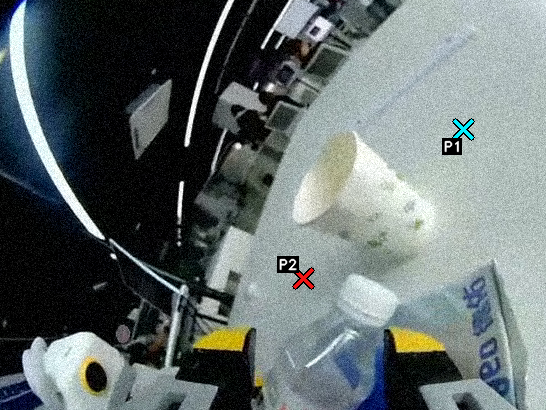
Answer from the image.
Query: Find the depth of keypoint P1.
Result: It's roughly 135 mm from the lens.
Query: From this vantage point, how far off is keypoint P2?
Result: The camera is 292 mm from keypoint P2.
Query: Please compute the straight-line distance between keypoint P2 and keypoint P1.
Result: Estimated: 246 mm.
